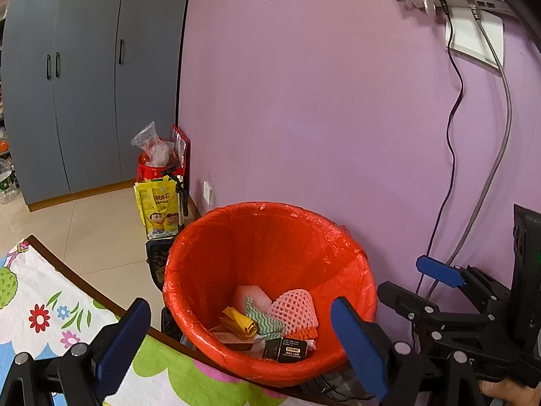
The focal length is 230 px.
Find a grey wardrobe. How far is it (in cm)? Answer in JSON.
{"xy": [90, 81], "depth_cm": 93.4}
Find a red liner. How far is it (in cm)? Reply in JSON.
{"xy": [322, 245], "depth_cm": 34.8}
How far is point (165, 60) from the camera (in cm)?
107.3
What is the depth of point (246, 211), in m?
0.355
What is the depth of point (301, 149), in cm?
44.9
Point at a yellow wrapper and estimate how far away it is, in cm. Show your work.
Location: (238, 323)
Edges: (221, 314), (257, 336)
Size in the image = √((257 − 221)² + (336 − 314)²) = 42 px
Actual size ≈ 6.5 cm
Depth = focal length × actual size / size in the image = 230 × 6.5 / 42 = 35.6 cm
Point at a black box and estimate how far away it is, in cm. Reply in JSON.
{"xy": [286, 348], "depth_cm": 27.6}
